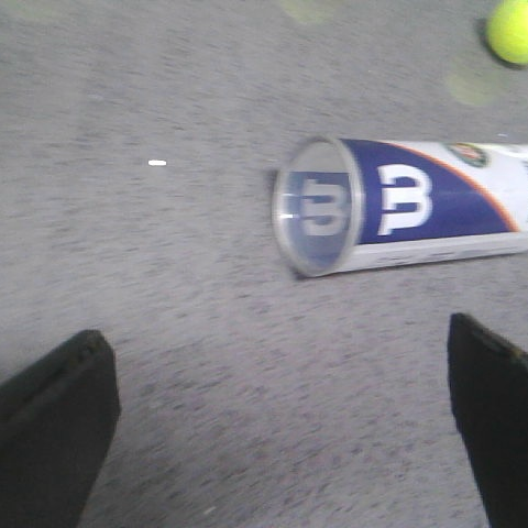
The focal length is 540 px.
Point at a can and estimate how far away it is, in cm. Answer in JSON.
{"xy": [362, 204], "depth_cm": 26.0}
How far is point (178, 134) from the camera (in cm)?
32.2
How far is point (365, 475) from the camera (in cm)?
27.0
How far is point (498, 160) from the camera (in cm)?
32.1
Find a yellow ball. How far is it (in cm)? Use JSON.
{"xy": [526, 30], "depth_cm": 50.1}
